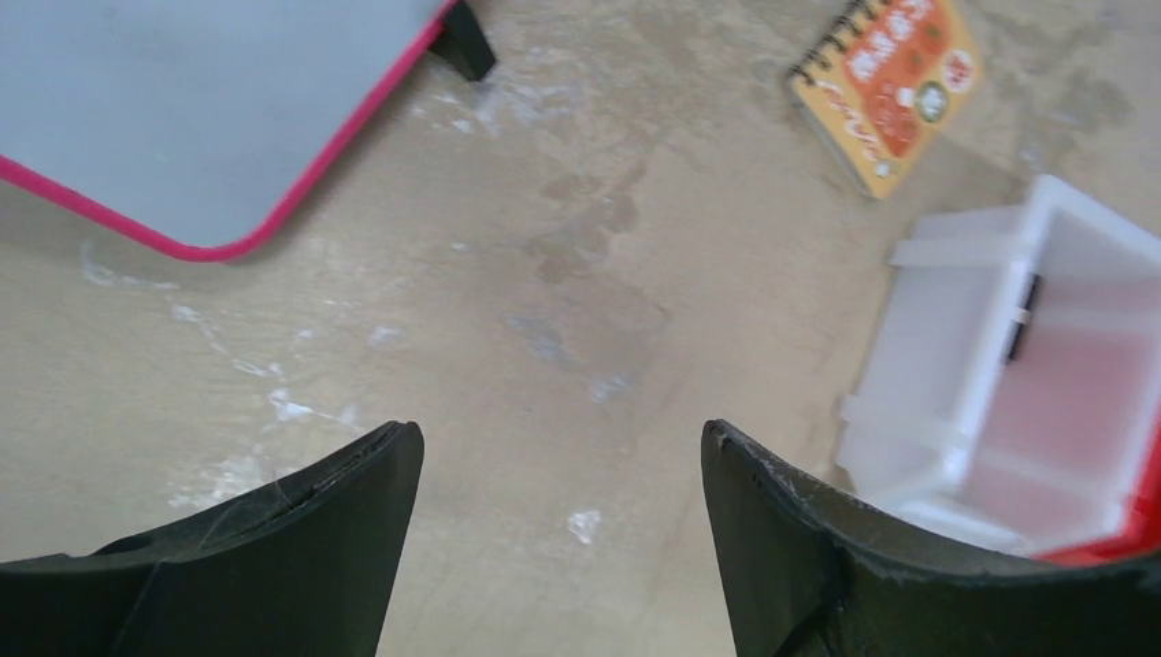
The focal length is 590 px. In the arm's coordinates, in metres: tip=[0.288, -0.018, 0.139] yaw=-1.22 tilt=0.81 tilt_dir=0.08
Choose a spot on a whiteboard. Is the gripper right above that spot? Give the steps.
Whiteboard: at (178, 96)
Where the gripper would land: (495, 373)
Error right in the image ≈ -0.104 m
Error up in the image ≈ 0.096 m
Image right, in the arm's axes = (cos(yaw), sin(yaw)) = (cos(-1.22), sin(-1.22)) = (0.344, -0.939)
Image up, in the arm's axes = (-sin(yaw), cos(yaw)) = (0.939, 0.344)
Move = error right * image right + error up * image up = -0.104 * (0.344, -0.939) + 0.096 * (0.939, 0.344) = (0.054, 0.131) m
Target = tip + move = (0.288, -0.018) + (0.054, 0.131) = (0.342, 0.113) m
Length of the move = sqrt(0.054^2 + 0.131^2) = 0.142 m
Lined up (within 0.02 m)? 0.142 >= 0.02, so no
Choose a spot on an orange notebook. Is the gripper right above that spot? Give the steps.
Orange notebook: at (890, 89)
Where the gripper would land: (495, 373)
Error right in the image ≈ 0.203 m
Error up in the image ≈ 0.145 m
Image right, in the arm's axes = (cos(yaw), sin(yaw)) = (cos(-1.22), sin(-1.22)) = (0.344, -0.939)
Image up, in the arm's axes = (-sin(yaw), cos(yaw)) = (0.939, 0.344)
Move = error right * image right + error up * image up = 0.203 * (0.344, -0.939) + 0.145 * (0.939, 0.344) = (0.206, -0.141) m
Target = tip + move = (0.288, -0.018) + (0.206, -0.141) = (0.494, -0.159) m
Length of the move = sqrt(0.206^2 + (-0.141)^2) = 0.250 m
Lined up (within 0.02 m)? 0.250 >= 0.02, so no
